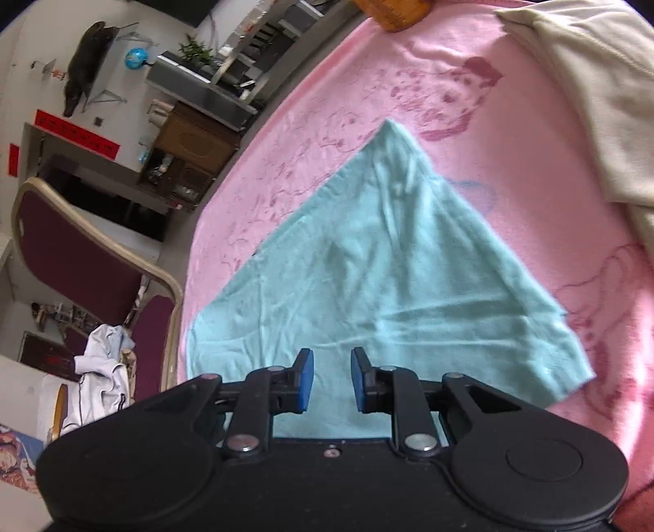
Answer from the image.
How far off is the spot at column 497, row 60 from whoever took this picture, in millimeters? 175mm
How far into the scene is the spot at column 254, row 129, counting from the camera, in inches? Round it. 80in
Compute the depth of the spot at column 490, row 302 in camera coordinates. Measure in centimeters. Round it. 14cm
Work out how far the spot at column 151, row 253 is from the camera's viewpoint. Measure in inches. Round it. 133in
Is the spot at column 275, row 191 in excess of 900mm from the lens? nope
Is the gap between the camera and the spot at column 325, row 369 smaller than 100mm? nope
